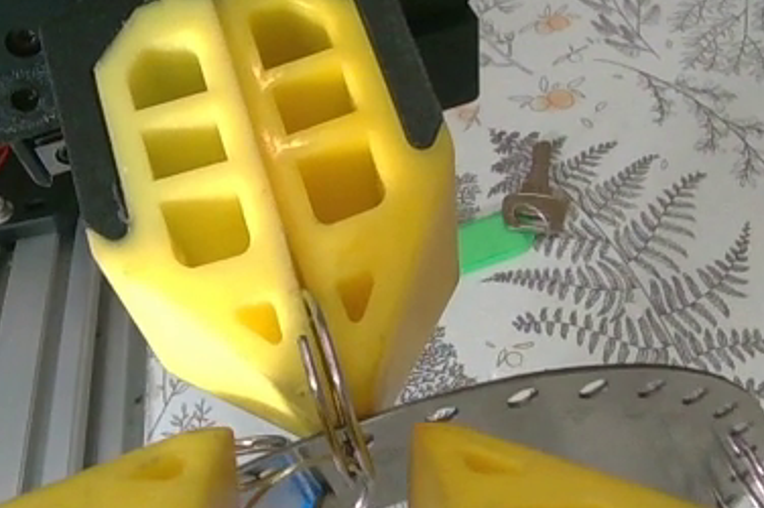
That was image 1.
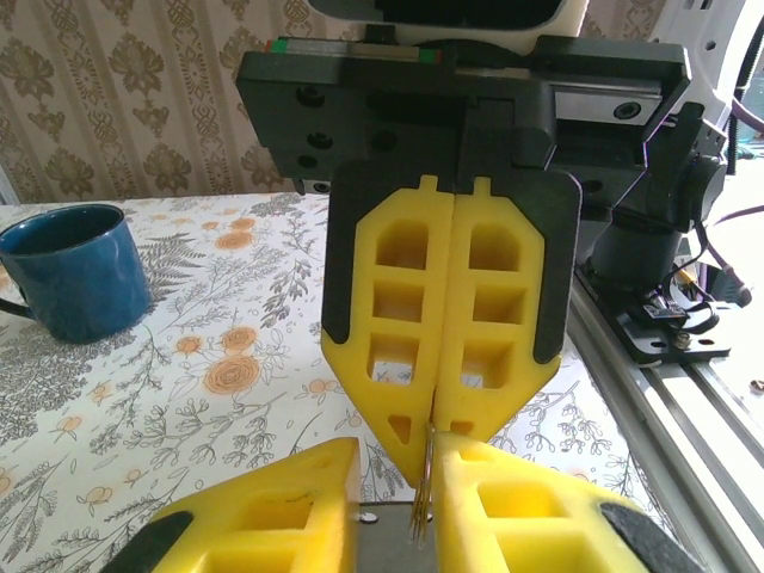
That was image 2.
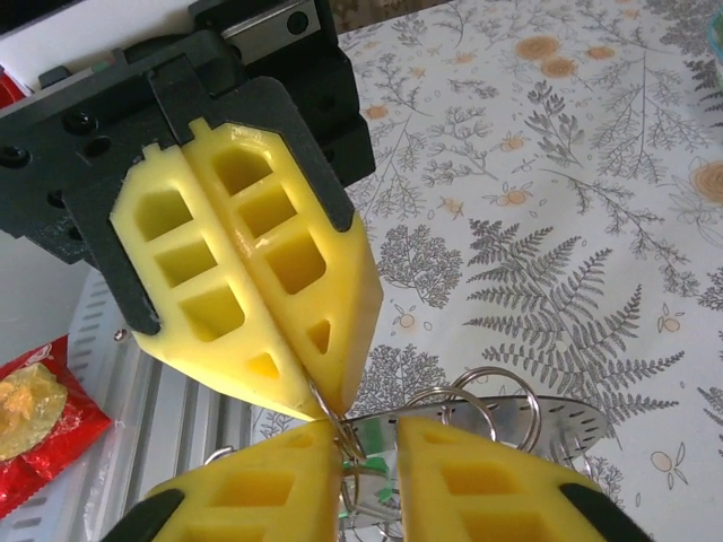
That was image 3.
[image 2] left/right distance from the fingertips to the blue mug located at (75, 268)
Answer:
left by 22.7 centimetres
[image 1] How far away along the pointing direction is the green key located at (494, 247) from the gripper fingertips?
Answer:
20.1 centimetres
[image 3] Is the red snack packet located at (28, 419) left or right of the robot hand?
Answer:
left
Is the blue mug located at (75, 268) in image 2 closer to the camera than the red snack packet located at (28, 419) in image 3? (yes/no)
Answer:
no
